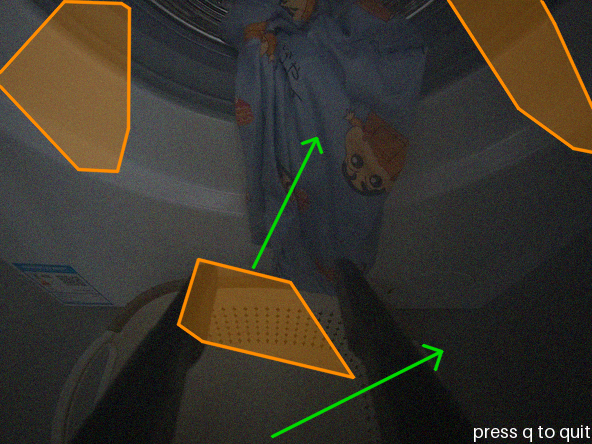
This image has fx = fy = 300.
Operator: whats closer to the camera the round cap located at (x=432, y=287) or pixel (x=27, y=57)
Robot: Pixel (x=27, y=57)
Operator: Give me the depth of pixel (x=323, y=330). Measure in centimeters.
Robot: 38.0 cm
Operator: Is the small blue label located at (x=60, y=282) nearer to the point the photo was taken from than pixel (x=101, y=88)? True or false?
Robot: False
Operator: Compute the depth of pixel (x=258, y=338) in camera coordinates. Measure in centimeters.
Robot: 41.3 cm
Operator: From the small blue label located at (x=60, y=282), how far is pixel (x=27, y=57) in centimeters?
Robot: 28.9 cm
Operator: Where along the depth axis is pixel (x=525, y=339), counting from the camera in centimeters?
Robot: 43.5 cm
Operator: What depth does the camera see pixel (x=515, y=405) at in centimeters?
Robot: 38.2 cm
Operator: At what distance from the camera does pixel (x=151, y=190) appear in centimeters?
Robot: 25.2 cm
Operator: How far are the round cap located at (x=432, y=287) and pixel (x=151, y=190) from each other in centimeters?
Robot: 33.7 cm
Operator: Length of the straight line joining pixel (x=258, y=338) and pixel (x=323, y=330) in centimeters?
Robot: 9.4 cm
